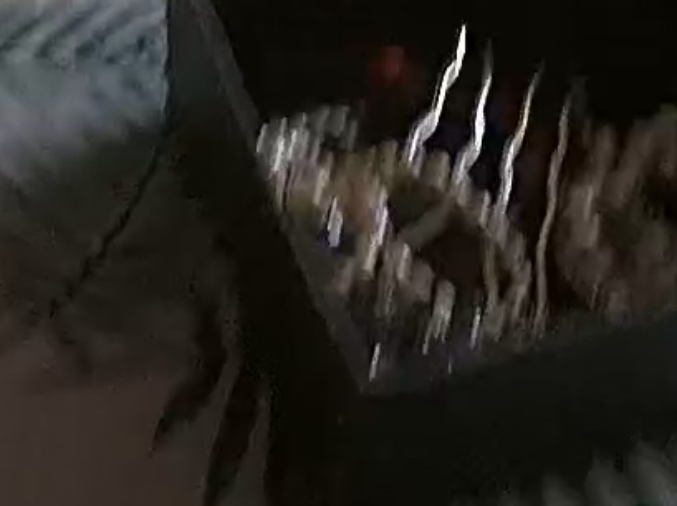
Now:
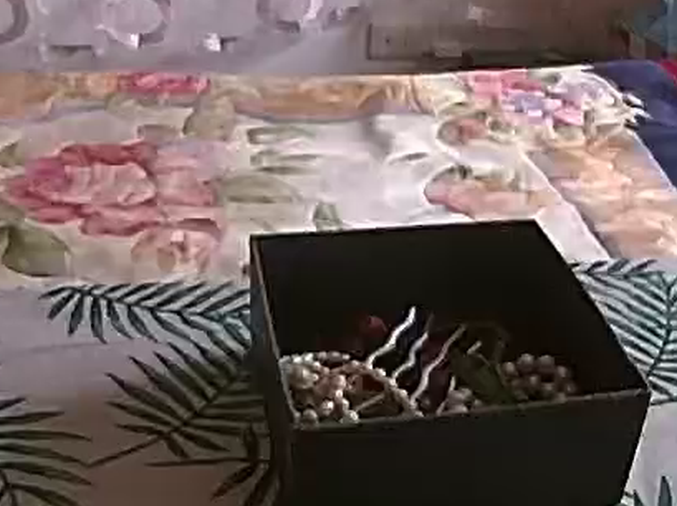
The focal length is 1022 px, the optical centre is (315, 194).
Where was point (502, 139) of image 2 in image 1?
out of view
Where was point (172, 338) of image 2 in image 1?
[31, 107]
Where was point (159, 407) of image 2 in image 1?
[24, 252]
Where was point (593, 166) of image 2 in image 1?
out of view
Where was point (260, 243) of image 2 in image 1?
out of view
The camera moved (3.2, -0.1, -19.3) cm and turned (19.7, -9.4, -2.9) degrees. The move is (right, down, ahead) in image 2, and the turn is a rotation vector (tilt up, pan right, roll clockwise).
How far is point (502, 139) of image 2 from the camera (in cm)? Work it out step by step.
Same point in image 1: out of view, so can't triangulate
Depth ≈ 138.6 cm
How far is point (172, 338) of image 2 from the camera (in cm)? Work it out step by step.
Same point in image 1: (31, 107)
Lens distortion: too large to triangulate
Depth ≈ 45.3 cm
